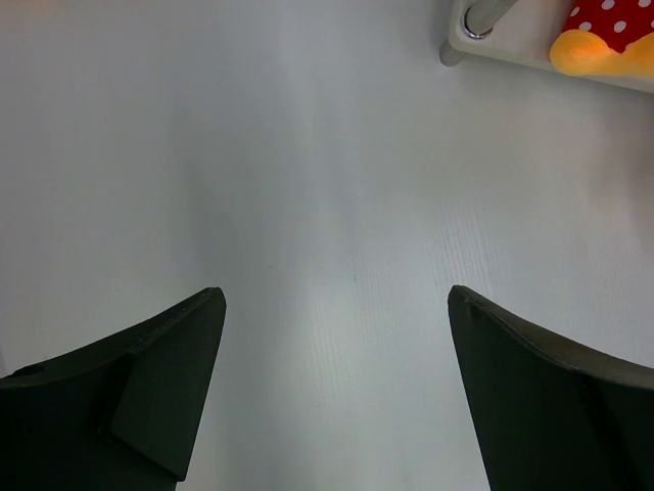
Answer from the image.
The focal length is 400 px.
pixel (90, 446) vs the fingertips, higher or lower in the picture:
lower
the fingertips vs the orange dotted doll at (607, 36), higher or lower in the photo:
lower
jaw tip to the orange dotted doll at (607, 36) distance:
32.7 centimeters
